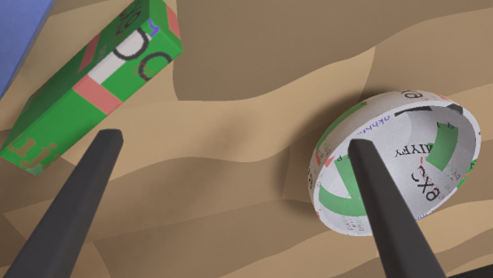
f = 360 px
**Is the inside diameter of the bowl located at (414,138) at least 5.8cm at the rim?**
Yep

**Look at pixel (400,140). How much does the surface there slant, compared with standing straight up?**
Around 90 deg

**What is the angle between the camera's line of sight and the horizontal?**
Around 50 deg

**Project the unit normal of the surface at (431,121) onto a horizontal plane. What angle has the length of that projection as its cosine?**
Around 47 deg

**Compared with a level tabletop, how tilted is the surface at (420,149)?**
Around 41 deg

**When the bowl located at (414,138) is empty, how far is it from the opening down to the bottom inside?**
Around 2.7cm

